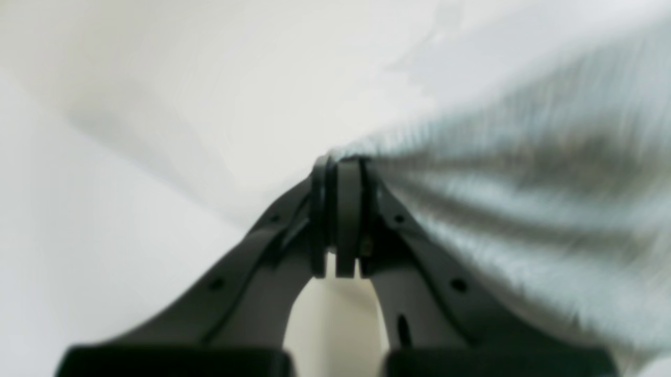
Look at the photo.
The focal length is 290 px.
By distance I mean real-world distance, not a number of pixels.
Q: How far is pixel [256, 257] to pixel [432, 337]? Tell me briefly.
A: About 4.4 centimetres.
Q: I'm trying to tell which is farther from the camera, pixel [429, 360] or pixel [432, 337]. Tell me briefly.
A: Pixel [432, 337] lies farther out.
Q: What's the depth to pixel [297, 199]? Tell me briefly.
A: Around 9.6 centimetres.
